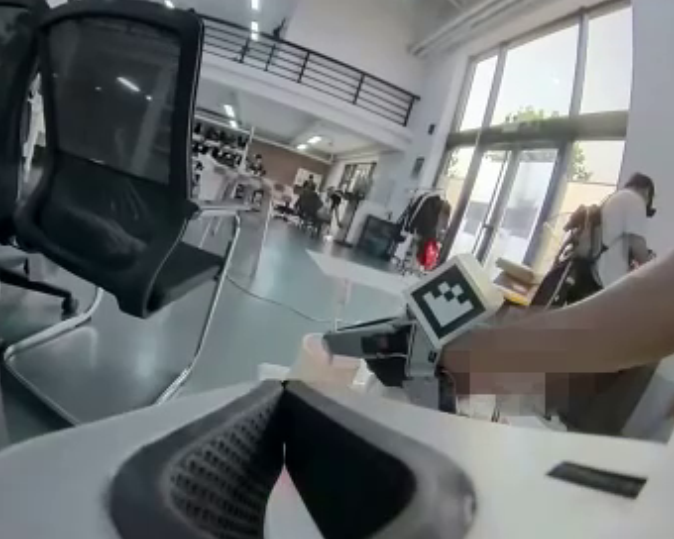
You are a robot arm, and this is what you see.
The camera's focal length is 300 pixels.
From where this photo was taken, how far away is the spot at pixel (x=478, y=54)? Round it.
460cm
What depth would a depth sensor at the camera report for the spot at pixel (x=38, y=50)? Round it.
36cm
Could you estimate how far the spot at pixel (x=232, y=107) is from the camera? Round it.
545cm
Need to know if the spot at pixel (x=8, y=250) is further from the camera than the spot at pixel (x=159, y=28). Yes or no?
yes
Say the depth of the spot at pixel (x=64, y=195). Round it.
54cm
